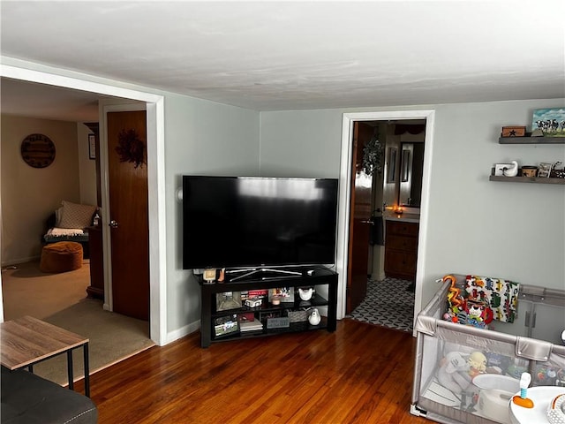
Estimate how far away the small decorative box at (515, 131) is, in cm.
345.3
